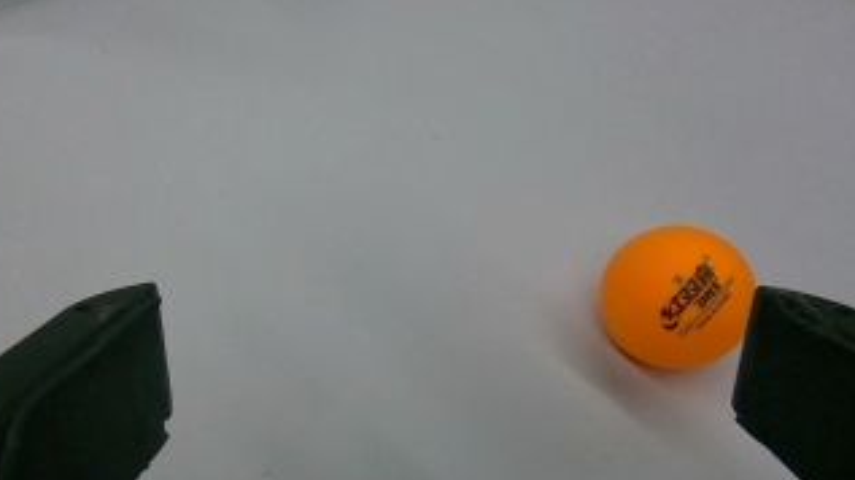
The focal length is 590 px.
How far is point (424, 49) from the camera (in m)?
0.257
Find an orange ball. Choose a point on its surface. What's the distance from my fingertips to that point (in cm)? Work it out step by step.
Where the fingertips would meet: at (446, 313), depth ≈ 11.2 cm
Orange ball: at (678, 281), depth ≈ 14.6 cm
Ahead = object depth − fingertip depth = 14.6 − 11.2 = 3.4 cm
Right of the fingertips ≈ 6.1 cm
Down from the fingertips ≈ -0.5 cm
Straight-line distance = √(ahead² + right² + down²) = √(3.4² + 6.1² + (-0.5)²) = 7.0 cm
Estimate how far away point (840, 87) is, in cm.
25.3
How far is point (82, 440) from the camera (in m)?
0.059
